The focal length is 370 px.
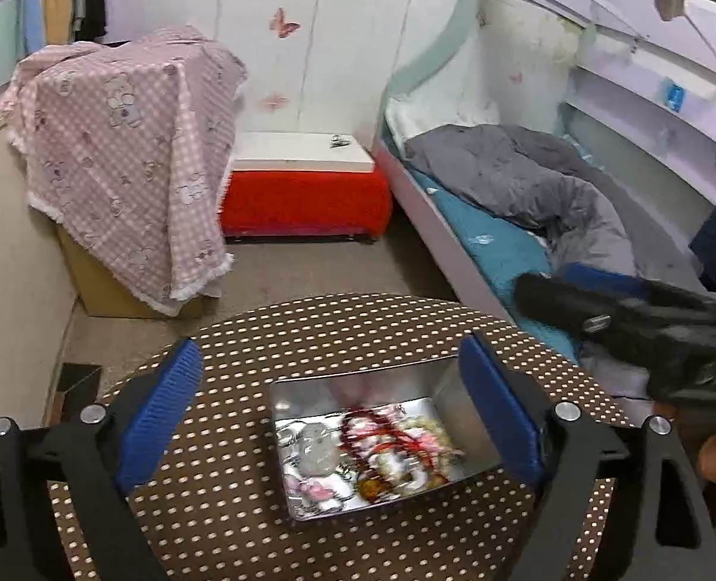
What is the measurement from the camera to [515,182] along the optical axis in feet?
3.832

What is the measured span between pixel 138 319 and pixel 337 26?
4.532 feet

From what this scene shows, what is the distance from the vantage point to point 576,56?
152.9 centimetres

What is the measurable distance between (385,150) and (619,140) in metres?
1.312

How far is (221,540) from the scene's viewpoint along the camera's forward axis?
19.3 centimetres

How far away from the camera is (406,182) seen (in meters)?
1.398

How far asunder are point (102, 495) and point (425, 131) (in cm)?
159.3

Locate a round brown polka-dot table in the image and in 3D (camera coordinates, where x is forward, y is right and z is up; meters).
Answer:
(233, 496), at (0.221, -0.084, -0.150)

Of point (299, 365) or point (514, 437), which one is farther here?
point (299, 365)

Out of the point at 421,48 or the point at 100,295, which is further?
the point at 421,48

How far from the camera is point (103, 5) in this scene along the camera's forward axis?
0.743m

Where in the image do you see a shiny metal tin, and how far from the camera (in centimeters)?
(322,387), 24.4 centimeters

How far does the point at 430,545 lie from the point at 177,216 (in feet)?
2.690

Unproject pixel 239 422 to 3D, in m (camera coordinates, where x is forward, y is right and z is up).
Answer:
(0.264, -0.089, -0.106)

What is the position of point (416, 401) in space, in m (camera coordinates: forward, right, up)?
(0.306, 0.051, -0.097)

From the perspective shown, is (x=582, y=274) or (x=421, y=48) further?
(x=421, y=48)

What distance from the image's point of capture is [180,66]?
2.012 ft

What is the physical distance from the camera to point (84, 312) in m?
1.020

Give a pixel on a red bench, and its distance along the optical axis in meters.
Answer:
(304, 200), 1.388 meters

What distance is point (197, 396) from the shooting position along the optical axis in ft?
0.884
